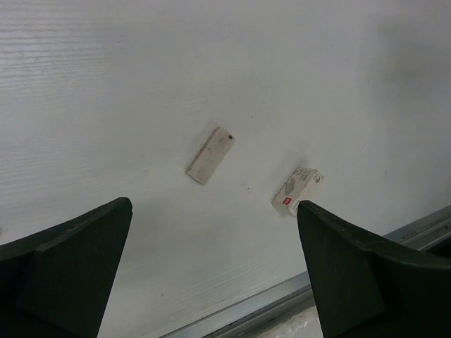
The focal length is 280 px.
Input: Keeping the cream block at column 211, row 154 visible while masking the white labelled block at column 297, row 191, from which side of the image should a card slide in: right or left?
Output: Right.
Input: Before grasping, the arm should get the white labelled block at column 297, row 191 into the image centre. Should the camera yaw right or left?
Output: Right.
